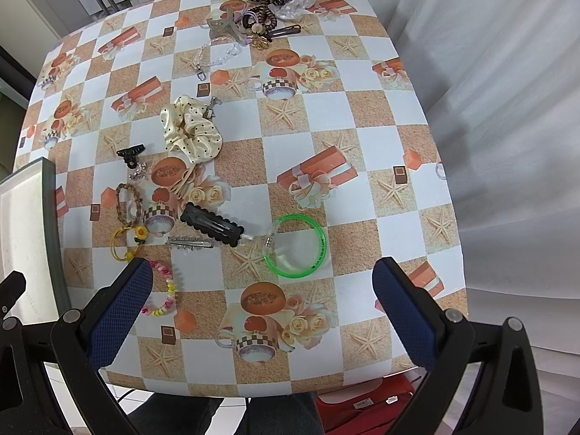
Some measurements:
- Width across the cream dotted scrunchie at (190,129), please. Report lengths in cm. Roughly is fine. Spell it out.
- seven centimetres
- Where along the depth axis is the black hair clip at (211,224), counting from the camera? Report lengths in cm. Roughly is fine. Spell it out.
- thirty-one centimetres
